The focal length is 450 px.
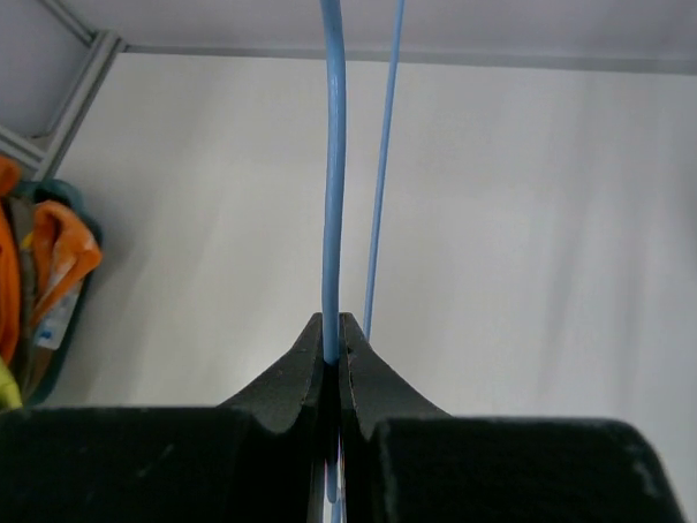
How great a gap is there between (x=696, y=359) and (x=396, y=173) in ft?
1.282

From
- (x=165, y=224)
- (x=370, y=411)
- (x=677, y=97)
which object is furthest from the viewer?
(x=165, y=224)

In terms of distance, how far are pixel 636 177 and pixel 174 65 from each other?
2.488 ft

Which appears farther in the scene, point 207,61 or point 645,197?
point 207,61

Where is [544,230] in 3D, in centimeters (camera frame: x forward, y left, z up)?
(53.1, -23.0, 3.6)

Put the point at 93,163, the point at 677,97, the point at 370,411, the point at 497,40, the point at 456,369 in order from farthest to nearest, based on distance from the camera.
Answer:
1. the point at 93,163
2. the point at 497,40
3. the point at 677,97
4. the point at 456,369
5. the point at 370,411

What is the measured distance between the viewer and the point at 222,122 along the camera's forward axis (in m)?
0.730

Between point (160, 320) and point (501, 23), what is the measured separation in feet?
2.020

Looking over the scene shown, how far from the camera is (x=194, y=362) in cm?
59.9

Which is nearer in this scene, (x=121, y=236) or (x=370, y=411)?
(x=370, y=411)

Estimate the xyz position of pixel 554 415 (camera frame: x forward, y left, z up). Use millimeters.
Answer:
(466, -213, -159)

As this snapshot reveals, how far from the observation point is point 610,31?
555 mm

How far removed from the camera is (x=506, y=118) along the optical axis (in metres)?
0.593

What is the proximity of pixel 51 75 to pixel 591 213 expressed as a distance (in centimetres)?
94.3

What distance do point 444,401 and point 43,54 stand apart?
2.987 ft

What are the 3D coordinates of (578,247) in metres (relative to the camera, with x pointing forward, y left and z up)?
(0.515, -0.263, 0.016)

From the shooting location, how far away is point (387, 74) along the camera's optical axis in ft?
2.200

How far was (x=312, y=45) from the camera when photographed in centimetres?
73.1

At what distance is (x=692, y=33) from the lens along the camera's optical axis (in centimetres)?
52.9

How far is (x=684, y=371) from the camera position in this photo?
44.7cm

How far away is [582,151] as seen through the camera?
551 mm

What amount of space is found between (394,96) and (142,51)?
1.774 feet
